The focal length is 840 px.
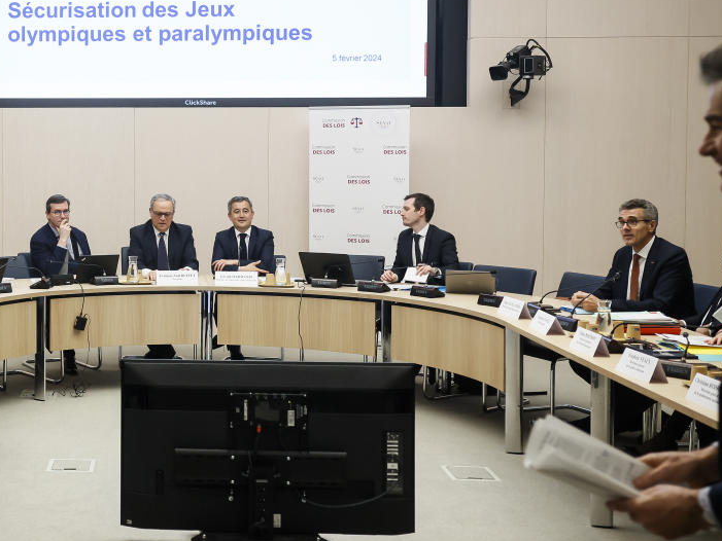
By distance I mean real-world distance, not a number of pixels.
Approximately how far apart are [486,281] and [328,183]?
261 centimetres

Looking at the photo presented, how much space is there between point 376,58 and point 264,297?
288 cm

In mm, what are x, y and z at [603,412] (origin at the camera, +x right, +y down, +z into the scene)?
(968, 572, 3386)

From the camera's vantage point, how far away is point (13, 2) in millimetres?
7500

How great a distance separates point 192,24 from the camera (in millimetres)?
7615

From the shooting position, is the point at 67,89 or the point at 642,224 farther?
the point at 67,89

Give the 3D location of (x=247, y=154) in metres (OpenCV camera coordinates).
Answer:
(-1.07, -1.09, 7.84)

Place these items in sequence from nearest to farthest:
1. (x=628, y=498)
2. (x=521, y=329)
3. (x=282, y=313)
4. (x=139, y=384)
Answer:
(x=628, y=498) < (x=139, y=384) < (x=521, y=329) < (x=282, y=313)

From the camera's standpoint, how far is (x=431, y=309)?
5.20 metres

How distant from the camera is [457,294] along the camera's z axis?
5.46 metres

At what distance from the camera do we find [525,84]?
7.84m

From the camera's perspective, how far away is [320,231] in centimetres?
767

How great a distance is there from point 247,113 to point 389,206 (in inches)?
63.8

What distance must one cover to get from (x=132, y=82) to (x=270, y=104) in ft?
4.22

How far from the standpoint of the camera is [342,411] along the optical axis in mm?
2845

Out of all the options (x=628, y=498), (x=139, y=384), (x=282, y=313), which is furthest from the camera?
(x=282, y=313)

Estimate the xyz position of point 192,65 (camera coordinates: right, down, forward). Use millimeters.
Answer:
(-1560, -1897, 7676)

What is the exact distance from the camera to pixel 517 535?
10.8 ft

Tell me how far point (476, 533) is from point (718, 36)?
628 centimetres

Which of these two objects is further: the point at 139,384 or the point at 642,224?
the point at 642,224

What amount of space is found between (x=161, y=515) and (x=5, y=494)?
1.12 meters

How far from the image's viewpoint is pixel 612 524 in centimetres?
343

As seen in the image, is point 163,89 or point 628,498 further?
point 163,89
